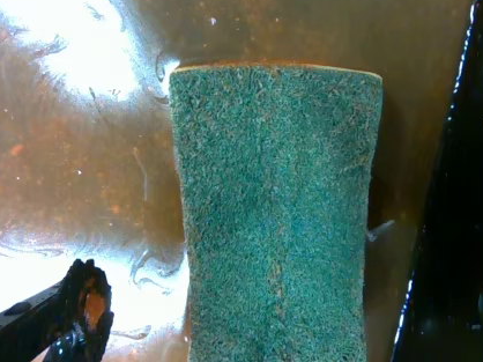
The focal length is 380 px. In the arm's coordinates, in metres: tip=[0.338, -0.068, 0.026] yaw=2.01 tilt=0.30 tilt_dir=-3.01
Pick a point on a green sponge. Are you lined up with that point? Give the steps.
Green sponge: at (277, 213)
Spot straight below the gripper: (290, 277)
Offset right in the picture ≈ -0.003 m
Offset up in the picture ≈ 0.018 m
Picture right, in the arm's axes = (cos(yaw), sin(yaw)) = (cos(2.01), sin(2.01)) = (-0.425, 0.905)
Picture up, in the arm's axes = (-sin(yaw), cos(yaw)) = (-0.905, -0.425)
Move = offset right * picture right + offset up * picture up = -0.003 * (-0.425, 0.905) + 0.018 * (-0.905, -0.425) = (-0.015, -0.010) m
Goal = tip + move = (0.338, -0.068) + (-0.015, -0.010) = (0.323, -0.078) m
Length of the move = sqrt((-0.015)^2 + (-0.010)^2) = 0.018 m
Lined up (within 0.02 m)? 0.018 < 0.02, so yes
